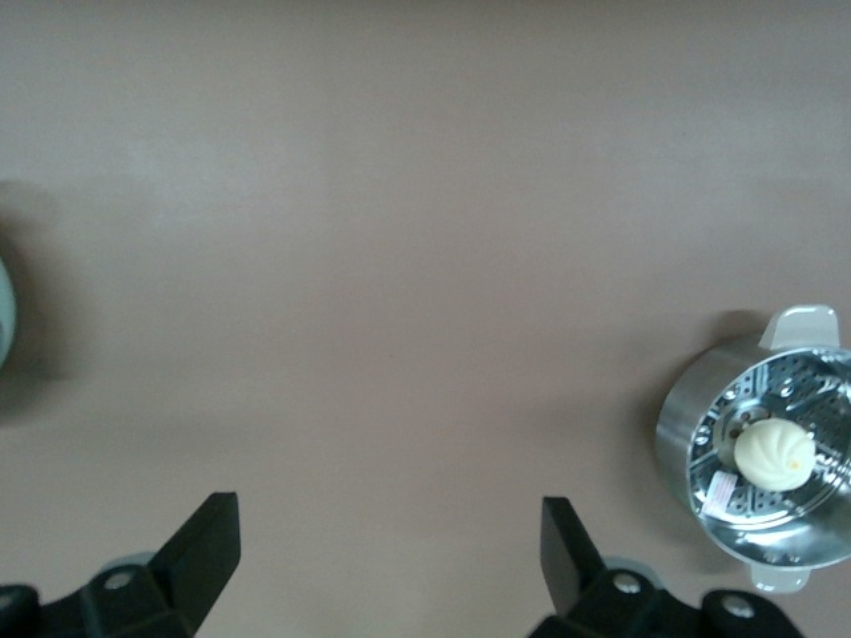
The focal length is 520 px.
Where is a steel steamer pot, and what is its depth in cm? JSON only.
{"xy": [754, 418], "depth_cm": 58.2}
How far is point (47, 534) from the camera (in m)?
0.605
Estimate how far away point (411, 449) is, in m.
0.592
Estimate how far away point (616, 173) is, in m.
0.546
